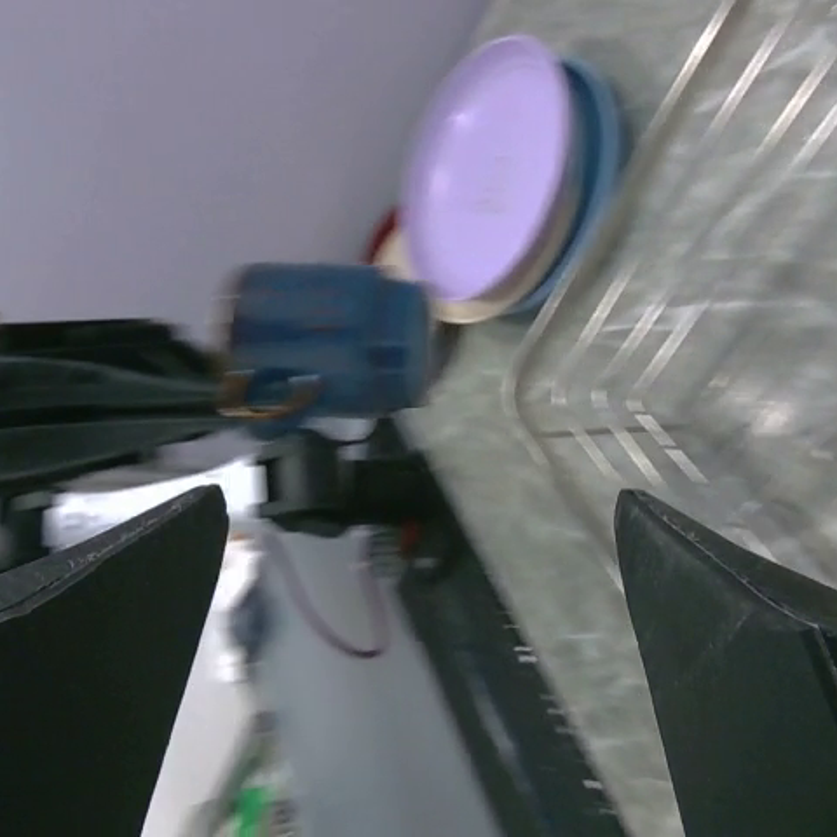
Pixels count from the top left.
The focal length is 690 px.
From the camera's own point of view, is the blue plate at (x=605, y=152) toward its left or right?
Right
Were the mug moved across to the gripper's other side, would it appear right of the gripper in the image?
Yes
